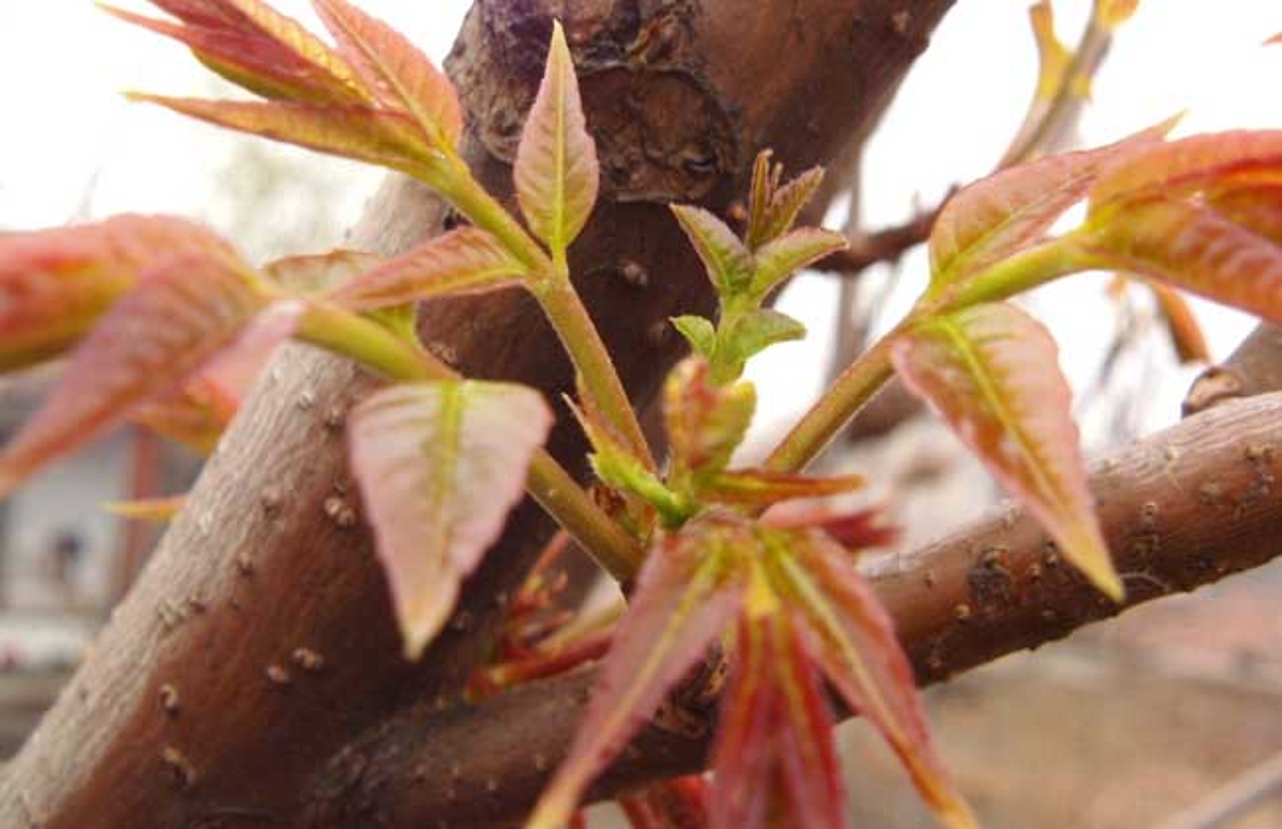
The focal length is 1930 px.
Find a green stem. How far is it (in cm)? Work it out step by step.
Position in the image: (541, 468)
Opposite edges: (312, 302), (640, 563)
Size in pixels = √((640 - 312)² + (563 - 302)²) = 419 px
Physical size ≈ 4.6 cm
Depth = focal length × physical size / size in pixels = 1930 × 4.6 / 419 = 21.2 cm
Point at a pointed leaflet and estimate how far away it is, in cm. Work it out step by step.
Position in the image: (314, 129)
Opposite edges: (129, 93), (432, 160)
Size in pixels = √((432 - 129)² + (160 - 93)²) = 310 px
Physical size ≈ 3.7 cm
Depth = focal length × physical size / size in pixels = 1930 × 3.7 / 310 = 23.0 cm
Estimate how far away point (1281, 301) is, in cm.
19.9
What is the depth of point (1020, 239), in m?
0.23
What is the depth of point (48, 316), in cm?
18.6
